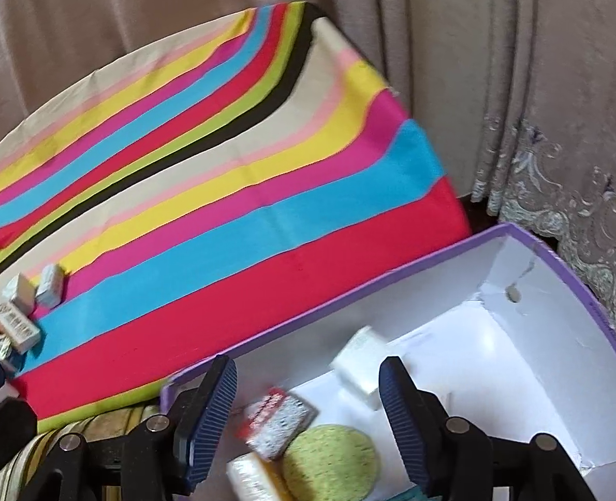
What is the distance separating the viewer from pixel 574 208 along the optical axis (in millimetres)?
681

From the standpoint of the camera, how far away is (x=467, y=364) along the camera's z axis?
0.889 ft

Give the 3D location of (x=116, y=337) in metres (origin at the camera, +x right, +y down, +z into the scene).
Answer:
(-0.162, 0.070, 0.228)

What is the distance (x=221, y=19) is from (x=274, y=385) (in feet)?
2.155

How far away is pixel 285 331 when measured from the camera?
210 mm

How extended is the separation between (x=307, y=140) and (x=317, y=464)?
33.7cm

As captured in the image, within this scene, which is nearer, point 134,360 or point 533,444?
point 533,444

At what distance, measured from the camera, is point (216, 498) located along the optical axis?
16.9 cm

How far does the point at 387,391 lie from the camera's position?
0.331 feet

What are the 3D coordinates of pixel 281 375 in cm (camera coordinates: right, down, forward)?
(-2.2, 10.4, 25.2)

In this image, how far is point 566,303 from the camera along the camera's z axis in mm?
198

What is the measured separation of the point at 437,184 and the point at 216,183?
0.232 meters

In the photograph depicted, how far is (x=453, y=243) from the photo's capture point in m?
0.242

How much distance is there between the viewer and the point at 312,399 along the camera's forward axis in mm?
271

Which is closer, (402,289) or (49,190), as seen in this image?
(402,289)

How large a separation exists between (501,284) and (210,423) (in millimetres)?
291
